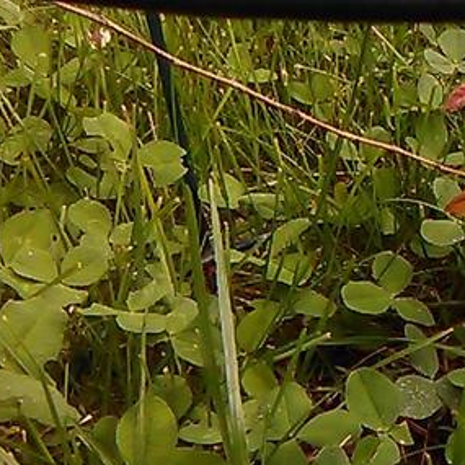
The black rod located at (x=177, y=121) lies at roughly 83.7 centimetres from the camera.
